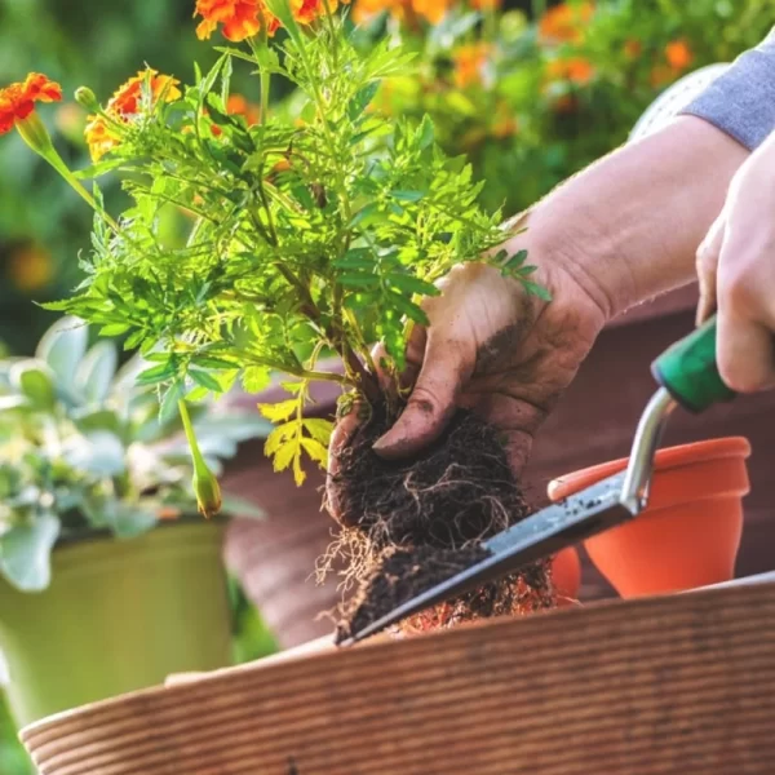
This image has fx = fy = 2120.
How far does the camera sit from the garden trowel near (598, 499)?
It's about 97.6 cm away.
